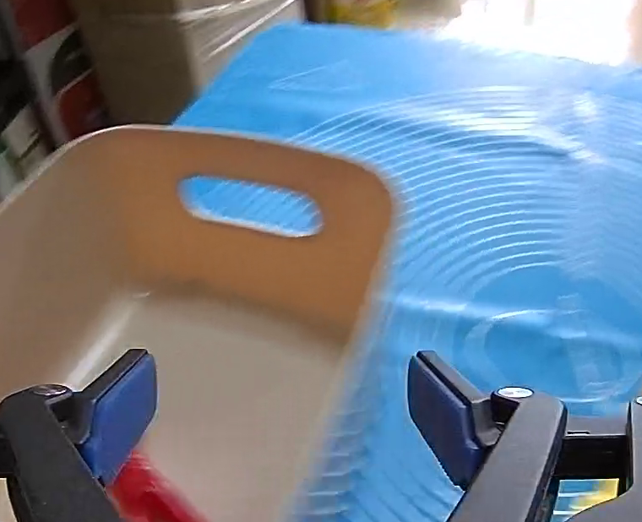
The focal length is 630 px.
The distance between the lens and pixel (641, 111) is 487 mm.
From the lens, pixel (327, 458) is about 209 mm away.
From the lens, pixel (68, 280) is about 352 mm away.
